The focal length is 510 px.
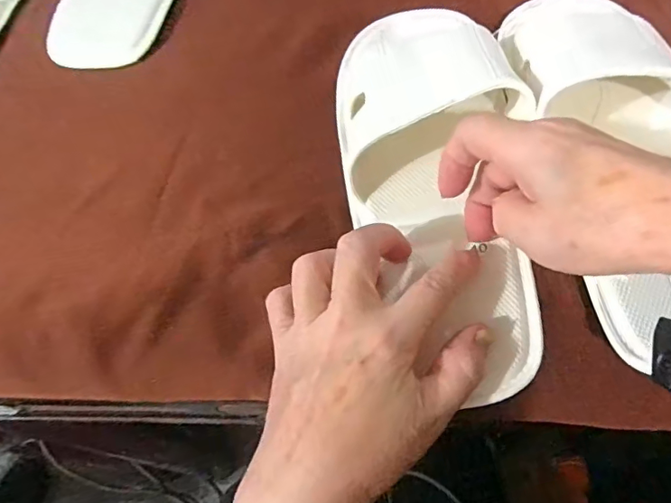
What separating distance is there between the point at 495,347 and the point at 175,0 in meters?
0.40

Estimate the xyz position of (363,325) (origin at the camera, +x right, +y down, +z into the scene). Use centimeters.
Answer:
(1.4, 3.4, 23.5)

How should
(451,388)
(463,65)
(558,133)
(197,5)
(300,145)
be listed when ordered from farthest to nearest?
(197,5)
(300,145)
(463,65)
(451,388)
(558,133)

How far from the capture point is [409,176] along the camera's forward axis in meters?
0.32

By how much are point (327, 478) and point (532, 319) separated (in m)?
0.13

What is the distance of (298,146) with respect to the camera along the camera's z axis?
0.37m

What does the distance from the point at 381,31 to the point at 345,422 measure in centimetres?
27.2

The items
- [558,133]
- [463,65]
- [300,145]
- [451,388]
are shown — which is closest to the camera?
[558,133]

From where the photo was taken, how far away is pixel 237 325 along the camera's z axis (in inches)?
12.04

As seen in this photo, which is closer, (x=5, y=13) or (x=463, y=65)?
(x=463, y=65)

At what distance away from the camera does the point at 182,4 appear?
46.2 cm

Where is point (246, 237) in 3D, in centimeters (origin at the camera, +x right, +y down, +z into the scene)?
(-5.3, -0.8, 33.8)

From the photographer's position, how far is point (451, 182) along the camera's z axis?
0.26 meters

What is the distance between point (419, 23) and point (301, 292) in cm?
20.8

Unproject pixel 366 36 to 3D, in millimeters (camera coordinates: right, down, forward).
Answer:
(24, -152, 371)

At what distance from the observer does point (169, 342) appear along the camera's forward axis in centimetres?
31.4

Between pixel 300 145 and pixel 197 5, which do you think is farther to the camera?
pixel 197 5

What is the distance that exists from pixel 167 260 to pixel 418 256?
161 millimetres

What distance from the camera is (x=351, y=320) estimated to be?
0.783ft

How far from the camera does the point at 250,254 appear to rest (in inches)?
12.98

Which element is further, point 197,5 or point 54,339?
point 197,5

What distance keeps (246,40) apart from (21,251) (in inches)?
8.64

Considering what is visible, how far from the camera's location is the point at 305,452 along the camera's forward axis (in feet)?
0.72
